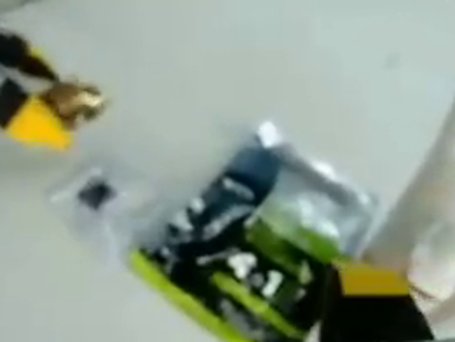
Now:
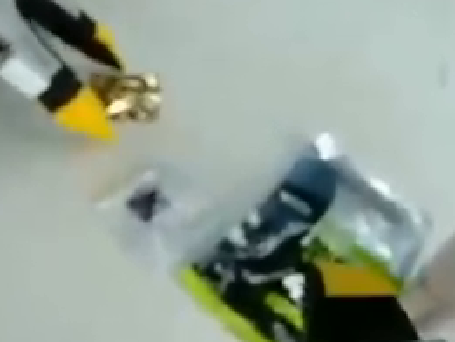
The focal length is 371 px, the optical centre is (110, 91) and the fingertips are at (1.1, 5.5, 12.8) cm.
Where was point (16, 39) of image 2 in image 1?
out of view
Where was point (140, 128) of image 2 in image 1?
[88, 127]
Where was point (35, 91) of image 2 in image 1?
out of view
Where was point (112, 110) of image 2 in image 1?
[61, 113]
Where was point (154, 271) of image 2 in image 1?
[106, 258]
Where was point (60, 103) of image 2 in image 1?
[8, 117]
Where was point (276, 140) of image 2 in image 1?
[219, 132]
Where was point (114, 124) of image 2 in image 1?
[65, 126]
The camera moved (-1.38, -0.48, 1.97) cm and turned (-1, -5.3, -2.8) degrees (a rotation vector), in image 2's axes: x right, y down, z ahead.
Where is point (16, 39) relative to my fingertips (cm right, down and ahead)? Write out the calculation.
Same point in image 1: out of view, so can't triangulate
Depth: about 24.1 cm
Right of the camera: about -6.2 cm
Down from the camera: about -3.5 cm
Offset = (right, down, depth) - fingertips = (-6.2, -3.5, 24.1) - (1.1, 5.5, 12.8) = (-7.3, -9.0, 11.3) cm
Between the fingers? no
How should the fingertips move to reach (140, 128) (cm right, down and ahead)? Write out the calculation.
Same point in image 1: (88, 127)
Lens distortion: small
Corrected for the turn = (88, 127) rotated by (1, 5.3, 2.8) degrees = (121, 120)
Shift in x = 121 - 140 = -19 px
Pixels from centre = 121 - 110 = 11 px
Depth = (focal length * move right - pixels from centre * move ahead) / shift = (371 * (-1.38) - 11 * 1.97) / (-19) = (-511.98 - 21.67) / (-19) = -533.65 / (-19) = 28.1 cm
Right of the camera = (x - centre x) * depth / focal length = (140 - 110) * 28.1 / 371 = 2.3 cm
Down from the camera = (y - centre y) * depth / focal length = (128 - 91) * 28.1 / 371 = 2.8 cm
Offset = (right, down, depth) - fingertips = (2.3, 2.8, 28.1) - (1.1, 5.5, 12.8) = (1.2, -2.7, 15.3) cm
Between the fingers? no
